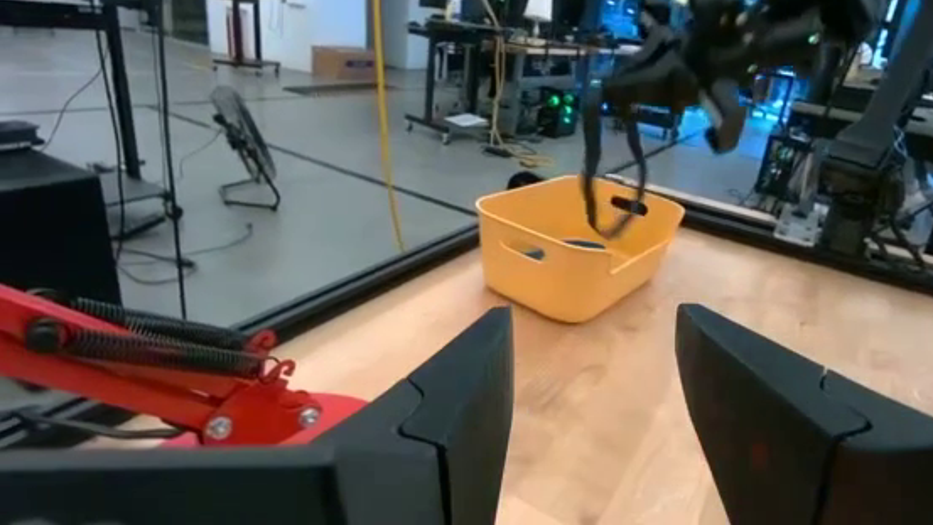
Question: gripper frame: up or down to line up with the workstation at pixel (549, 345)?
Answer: down

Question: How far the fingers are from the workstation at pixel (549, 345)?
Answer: around 331 mm

